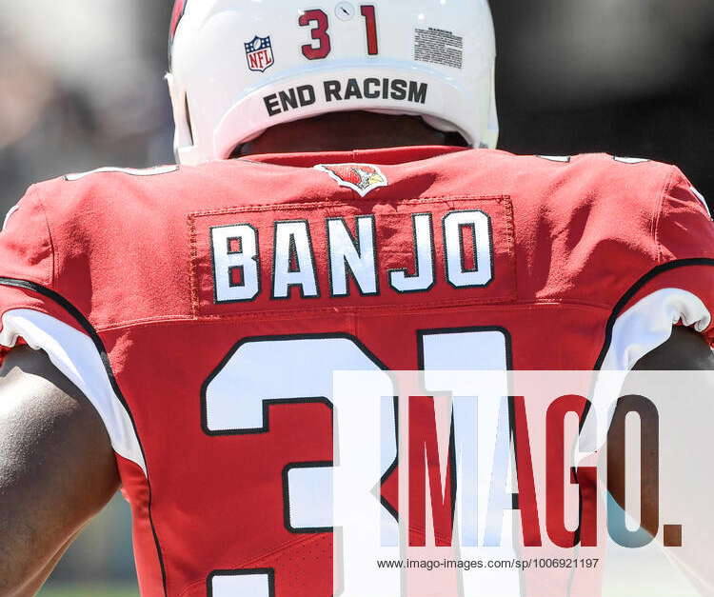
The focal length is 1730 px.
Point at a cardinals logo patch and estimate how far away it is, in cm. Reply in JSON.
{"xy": [355, 176], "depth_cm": 141.7}
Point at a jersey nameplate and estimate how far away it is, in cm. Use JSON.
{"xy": [353, 252], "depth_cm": 137.7}
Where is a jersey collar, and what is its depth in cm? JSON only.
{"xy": [354, 155], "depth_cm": 147.3}
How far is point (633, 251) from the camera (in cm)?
137.6
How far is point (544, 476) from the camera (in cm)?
137.7
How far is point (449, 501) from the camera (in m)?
1.374
